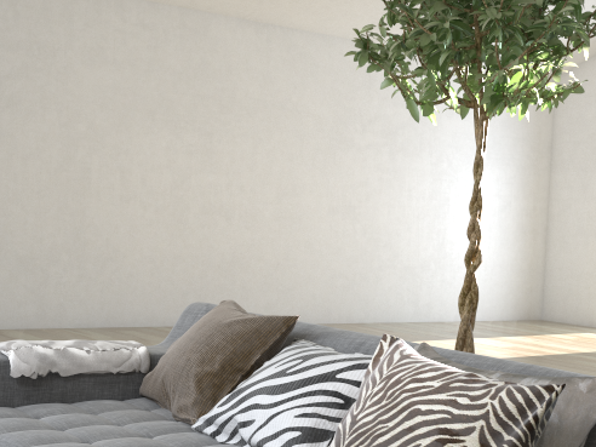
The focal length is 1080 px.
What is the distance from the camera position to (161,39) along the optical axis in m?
9.33

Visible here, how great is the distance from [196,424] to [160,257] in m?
6.59

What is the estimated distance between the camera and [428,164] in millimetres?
11081

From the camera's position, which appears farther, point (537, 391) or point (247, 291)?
point (247, 291)

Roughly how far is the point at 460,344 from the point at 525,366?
2.48ft

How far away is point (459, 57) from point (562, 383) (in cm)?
117

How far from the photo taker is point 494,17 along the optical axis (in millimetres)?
2815

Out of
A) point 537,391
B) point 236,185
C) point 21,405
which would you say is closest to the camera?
point 537,391

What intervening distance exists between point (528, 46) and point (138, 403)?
1574 mm

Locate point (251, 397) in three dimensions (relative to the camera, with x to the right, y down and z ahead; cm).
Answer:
(-12, 44, 273)

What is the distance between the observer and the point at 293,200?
1015 centimetres

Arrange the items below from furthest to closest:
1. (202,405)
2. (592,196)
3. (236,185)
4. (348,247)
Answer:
(592,196) → (348,247) → (236,185) → (202,405)

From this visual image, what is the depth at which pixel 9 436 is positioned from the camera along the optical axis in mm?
2758

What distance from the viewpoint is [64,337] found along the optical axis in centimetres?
831

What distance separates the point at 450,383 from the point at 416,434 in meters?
0.13

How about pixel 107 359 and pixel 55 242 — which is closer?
pixel 107 359

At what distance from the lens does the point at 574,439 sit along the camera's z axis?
2104mm

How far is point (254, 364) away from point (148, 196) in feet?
21.1

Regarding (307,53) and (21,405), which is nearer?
(21,405)

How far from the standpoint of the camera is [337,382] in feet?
8.59

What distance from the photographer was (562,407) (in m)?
2.13

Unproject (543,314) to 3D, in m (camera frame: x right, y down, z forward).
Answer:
(2.81, 1.04, 12.13)

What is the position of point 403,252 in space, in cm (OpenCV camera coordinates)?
(109, 30, 1093)
